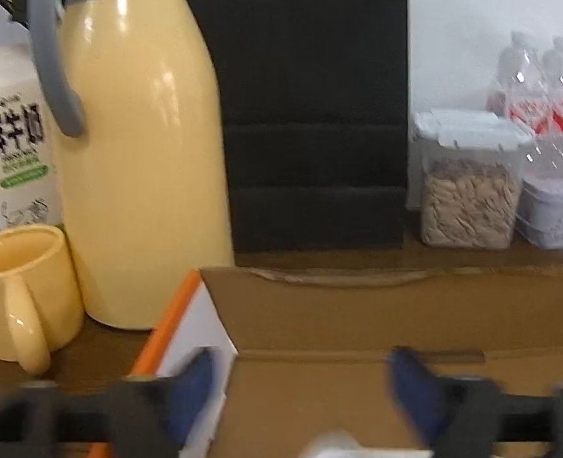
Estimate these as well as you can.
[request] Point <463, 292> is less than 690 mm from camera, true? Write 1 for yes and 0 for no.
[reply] 1
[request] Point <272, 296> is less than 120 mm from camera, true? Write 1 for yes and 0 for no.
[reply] 0
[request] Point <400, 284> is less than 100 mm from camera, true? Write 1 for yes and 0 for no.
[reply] 0
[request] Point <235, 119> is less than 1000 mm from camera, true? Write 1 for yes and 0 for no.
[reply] 1
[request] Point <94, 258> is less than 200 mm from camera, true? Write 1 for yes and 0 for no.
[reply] 0
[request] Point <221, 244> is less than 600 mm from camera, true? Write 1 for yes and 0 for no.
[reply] 1
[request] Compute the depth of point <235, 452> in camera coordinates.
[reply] about 241 mm
